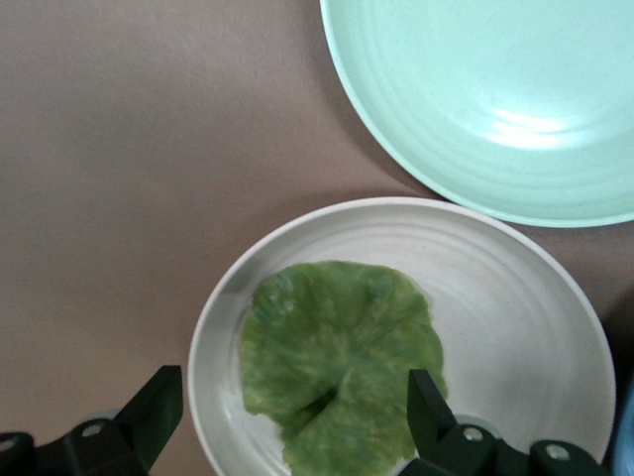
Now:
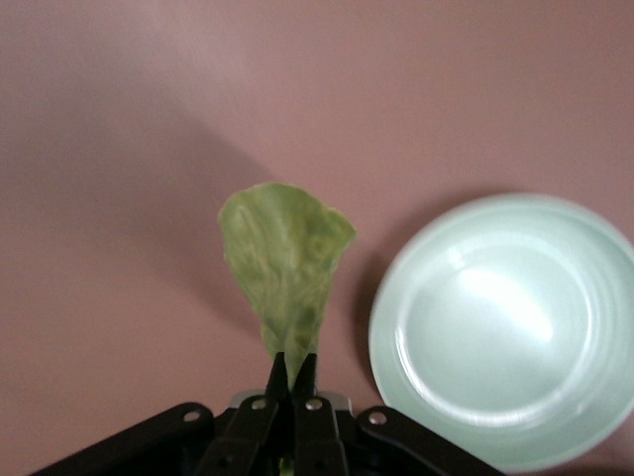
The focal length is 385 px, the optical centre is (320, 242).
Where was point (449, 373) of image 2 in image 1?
[486, 84]
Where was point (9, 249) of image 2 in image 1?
out of view
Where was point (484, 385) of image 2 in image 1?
[555, 94]
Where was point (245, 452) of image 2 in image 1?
on the gripper
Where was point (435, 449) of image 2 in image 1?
on the gripper
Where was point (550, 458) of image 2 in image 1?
out of view
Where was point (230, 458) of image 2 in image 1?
on the gripper
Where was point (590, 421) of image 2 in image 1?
out of view
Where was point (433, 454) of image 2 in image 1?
on the gripper
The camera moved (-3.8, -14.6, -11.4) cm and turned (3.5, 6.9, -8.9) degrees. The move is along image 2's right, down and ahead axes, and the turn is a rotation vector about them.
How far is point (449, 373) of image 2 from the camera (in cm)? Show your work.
In image 1: (486, 84)
Lens distortion: small
Without the rotation = (486, 84) rotated by (-3.5, -6.9, 8.9) degrees = (450, 139)
Shift in y = 139 - 373 = -234 px
Pixels from centre = 139 - 242 = -103 px
Depth = (focal length * move down - pixels from centre * move ahead) / shift = (385 * (-14.6) - (-103) * (-11.4)) / (-234) = (-5621 - 1174.2) / (-234) = -6795.2 / (-234) = 29.0 cm
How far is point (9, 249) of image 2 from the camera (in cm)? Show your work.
In image 1: out of view, so can't triangulate
Depth: about 29.5 cm
